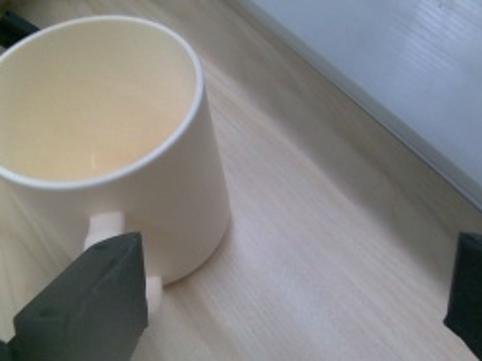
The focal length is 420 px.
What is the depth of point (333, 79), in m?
0.26
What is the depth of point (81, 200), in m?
0.13
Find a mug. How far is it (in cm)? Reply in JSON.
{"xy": [89, 125], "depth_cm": 19.6}
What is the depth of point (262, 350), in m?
0.19
